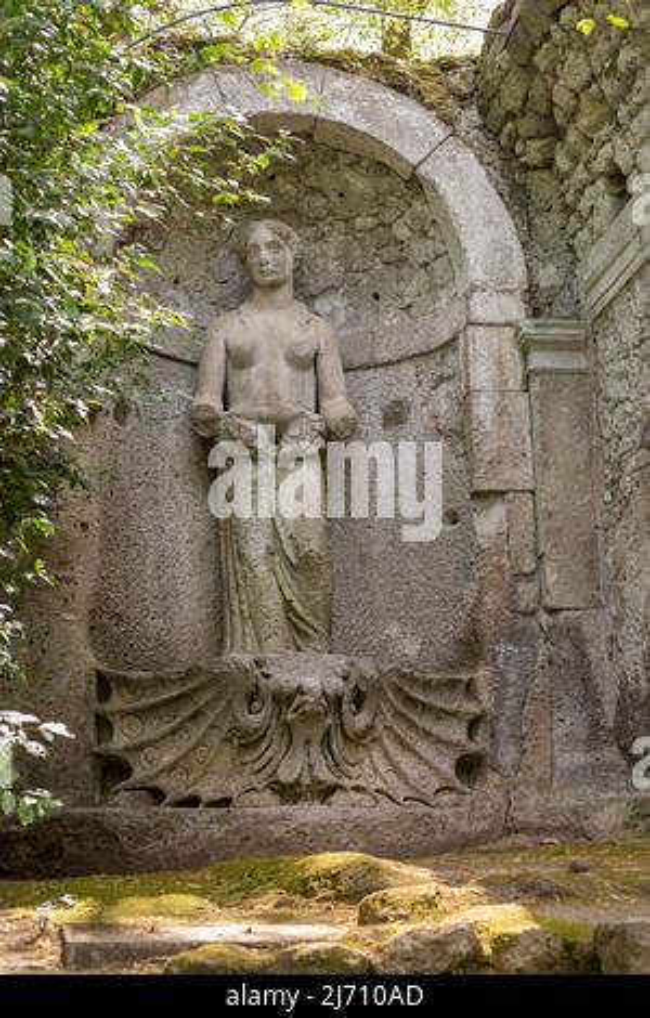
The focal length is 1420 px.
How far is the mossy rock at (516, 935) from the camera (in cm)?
329.3
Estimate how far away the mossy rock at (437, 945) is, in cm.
322.3
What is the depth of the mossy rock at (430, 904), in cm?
387.1
